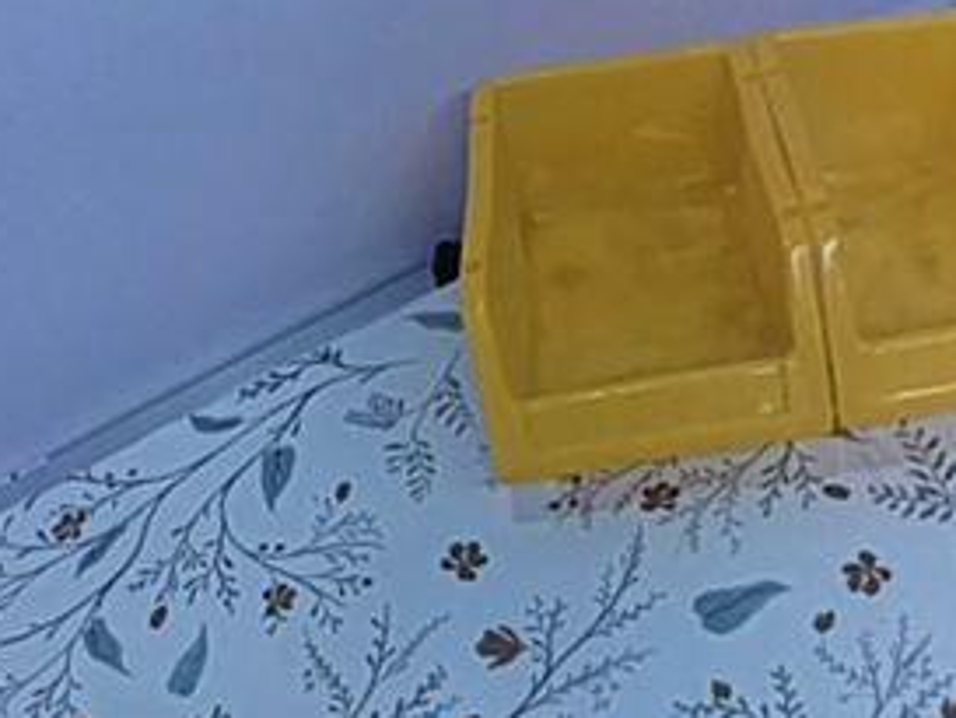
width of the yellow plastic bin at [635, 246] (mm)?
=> 119
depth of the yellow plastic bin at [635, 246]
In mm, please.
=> 523
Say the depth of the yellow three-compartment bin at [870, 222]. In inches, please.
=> 20.0
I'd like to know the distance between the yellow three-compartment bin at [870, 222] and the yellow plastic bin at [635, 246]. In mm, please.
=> 104
